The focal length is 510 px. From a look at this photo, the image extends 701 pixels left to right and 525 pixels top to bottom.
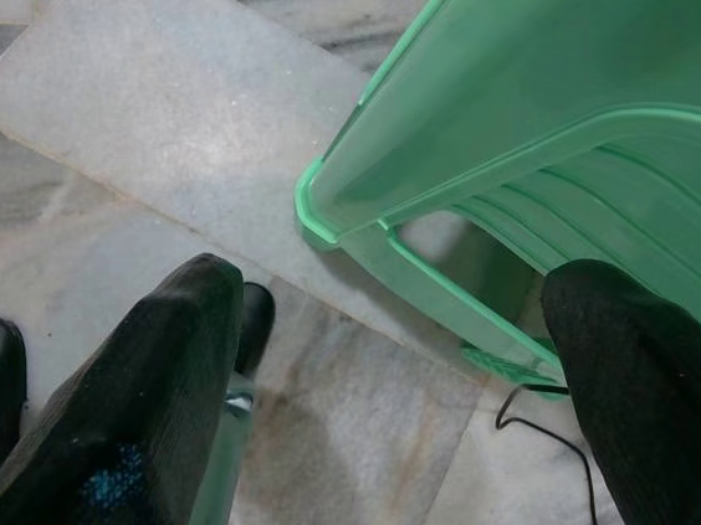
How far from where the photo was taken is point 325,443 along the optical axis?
2.165 ft

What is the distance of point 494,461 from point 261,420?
1.032ft

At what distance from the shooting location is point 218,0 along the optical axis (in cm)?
65.9

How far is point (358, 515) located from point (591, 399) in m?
0.655

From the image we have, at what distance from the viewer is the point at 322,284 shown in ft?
2.168

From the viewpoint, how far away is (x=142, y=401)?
6.0 cm

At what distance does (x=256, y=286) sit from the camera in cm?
64.3

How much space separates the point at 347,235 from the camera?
46.2cm

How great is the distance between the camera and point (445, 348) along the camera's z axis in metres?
0.680

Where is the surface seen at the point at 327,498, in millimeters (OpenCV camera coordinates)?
(-30, 303, 660)

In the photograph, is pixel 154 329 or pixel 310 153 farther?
pixel 310 153

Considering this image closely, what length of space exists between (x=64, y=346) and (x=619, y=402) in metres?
0.679

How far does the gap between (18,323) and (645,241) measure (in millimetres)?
674

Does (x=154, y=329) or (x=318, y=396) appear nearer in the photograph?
(x=154, y=329)

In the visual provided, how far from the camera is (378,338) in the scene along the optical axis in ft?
2.196

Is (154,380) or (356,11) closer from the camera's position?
(154,380)

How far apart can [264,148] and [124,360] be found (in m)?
0.623

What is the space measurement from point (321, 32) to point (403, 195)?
0.476m

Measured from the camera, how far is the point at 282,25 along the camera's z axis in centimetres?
66.9

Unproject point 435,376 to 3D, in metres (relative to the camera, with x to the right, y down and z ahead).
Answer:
(0.113, 0.152, 0.678)

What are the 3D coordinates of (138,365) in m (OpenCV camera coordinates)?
(-0.026, 0.013, 0.063)
